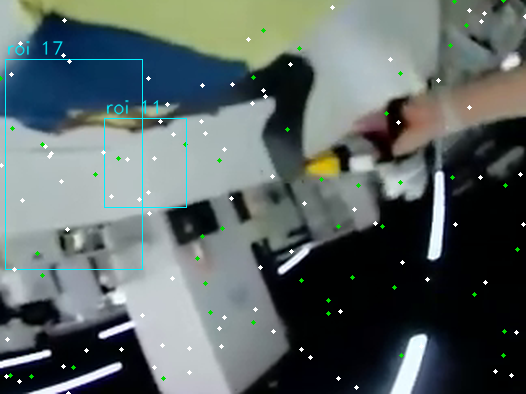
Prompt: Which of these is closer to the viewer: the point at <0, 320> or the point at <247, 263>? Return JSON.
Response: {"result": "point at <247, 263>"}

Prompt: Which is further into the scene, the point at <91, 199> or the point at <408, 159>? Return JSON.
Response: {"result": "point at <91, 199>"}

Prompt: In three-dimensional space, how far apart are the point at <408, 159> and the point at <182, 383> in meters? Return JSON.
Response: {"result_m": 3.46}

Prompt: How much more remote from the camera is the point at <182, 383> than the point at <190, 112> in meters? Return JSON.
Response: {"result_m": 2.64}

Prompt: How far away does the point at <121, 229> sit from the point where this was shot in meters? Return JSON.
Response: {"result_m": 3.10}

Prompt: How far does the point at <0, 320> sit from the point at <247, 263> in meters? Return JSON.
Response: {"result_m": 4.23}

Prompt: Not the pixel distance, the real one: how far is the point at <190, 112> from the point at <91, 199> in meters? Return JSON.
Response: {"result_m": 0.45}

